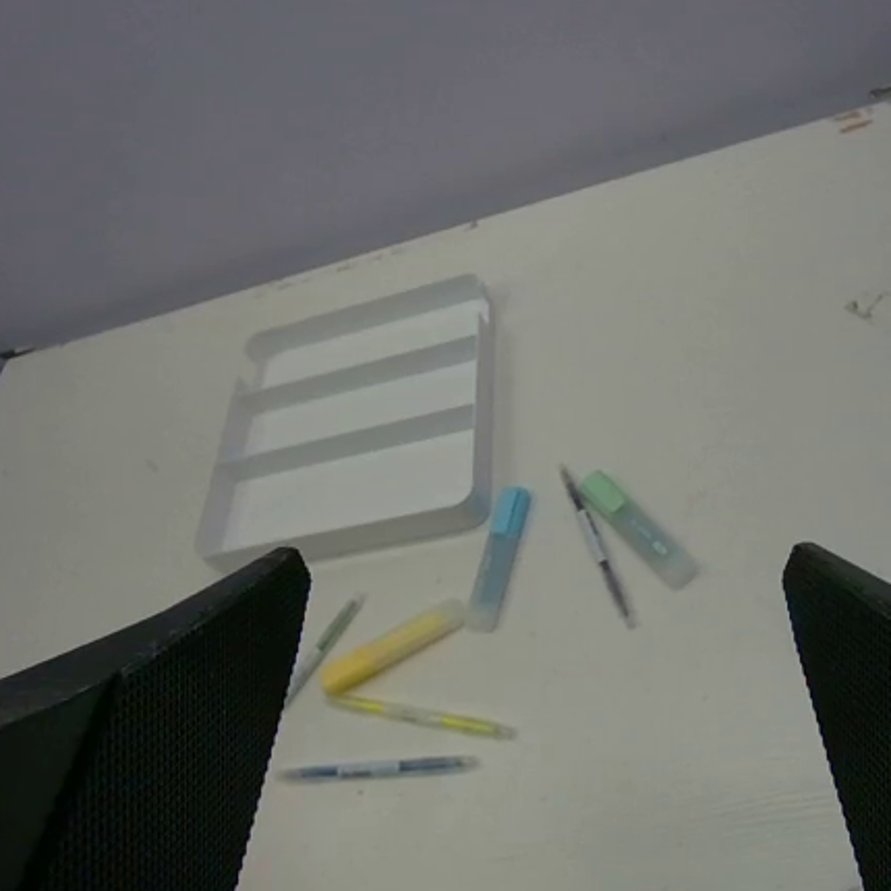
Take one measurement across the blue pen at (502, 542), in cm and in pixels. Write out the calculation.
True size ≈ 11.4 cm
Endpoints: (479, 628), (518, 486)
Apparent size = √((518 − 479)² + (628 − 486)²) = 147 px
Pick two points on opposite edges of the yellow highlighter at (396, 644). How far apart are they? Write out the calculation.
True size ≈ 12.1 cm
Endpoints: (321, 685), (463, 609)
Apparent size = √((463 − 321)² + (685 − 609)²) = 161 px
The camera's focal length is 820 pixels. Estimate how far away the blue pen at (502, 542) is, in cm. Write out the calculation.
Distance from the camera = focal length × true size ÷ apparent size = 820 × 11.4 ÷ 147 = 63.6 cm
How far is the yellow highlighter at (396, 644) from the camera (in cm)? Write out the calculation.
Distance from the camera = focal length × true size ÷ apparent size = 820 × 12.1 ÷ 161 = 61.6 cm
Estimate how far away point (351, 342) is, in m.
0.834
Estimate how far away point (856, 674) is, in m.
0.115
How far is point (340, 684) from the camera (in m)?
0.609
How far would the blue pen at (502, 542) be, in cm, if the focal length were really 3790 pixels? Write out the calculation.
Distance from the camera = focal length × true size ÷ apparent size = 3790 × 11.4 ÷ 147 = 293.9 cm
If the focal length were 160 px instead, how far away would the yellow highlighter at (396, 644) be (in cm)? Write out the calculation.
Distance from the camera = focal length × true size ÷ apparent size = 160 × 12.1 ÷ 161 = 12.0 cm
